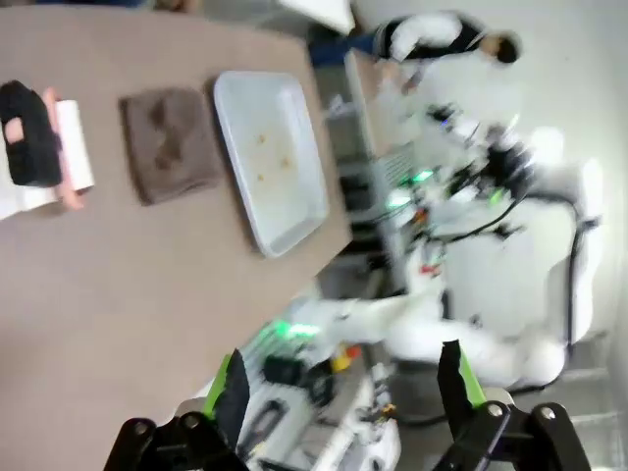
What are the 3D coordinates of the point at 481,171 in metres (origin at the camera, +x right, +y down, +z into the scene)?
(0.319, -0.133, 0.623)

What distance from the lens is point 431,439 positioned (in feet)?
10.215

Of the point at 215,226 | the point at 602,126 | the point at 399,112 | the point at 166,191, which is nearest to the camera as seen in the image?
the point at 166,191

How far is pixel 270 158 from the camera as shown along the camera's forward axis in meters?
0.724

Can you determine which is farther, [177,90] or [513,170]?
[513,170]

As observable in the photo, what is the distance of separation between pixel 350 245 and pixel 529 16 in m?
2.715

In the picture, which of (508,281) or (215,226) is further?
(508,281)

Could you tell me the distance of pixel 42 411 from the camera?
11.44 inches

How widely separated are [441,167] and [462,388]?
9.675 ft

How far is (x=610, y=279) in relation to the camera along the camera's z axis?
277.5cm

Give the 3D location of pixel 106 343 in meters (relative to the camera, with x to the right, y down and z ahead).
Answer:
(-0.262, 0.130, 0.385)

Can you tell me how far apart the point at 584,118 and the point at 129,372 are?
3.656m

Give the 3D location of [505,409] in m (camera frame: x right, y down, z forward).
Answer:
(0.057, 0.050, 0.087)

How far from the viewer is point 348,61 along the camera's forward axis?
1712 mm

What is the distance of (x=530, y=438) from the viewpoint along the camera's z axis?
0.078 metres

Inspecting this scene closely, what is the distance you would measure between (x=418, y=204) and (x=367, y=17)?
2.276 meters

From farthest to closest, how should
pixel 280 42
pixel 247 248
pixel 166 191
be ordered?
pixel 280 42, pixel 247 248, pixel 166 191

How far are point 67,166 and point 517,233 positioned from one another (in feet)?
11.883

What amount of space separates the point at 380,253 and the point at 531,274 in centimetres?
220.4

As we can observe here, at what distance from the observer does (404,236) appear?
208.9cm

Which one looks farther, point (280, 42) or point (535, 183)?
point (280, 42)

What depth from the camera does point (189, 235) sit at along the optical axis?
52.6cm

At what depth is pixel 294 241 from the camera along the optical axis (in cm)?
73.1
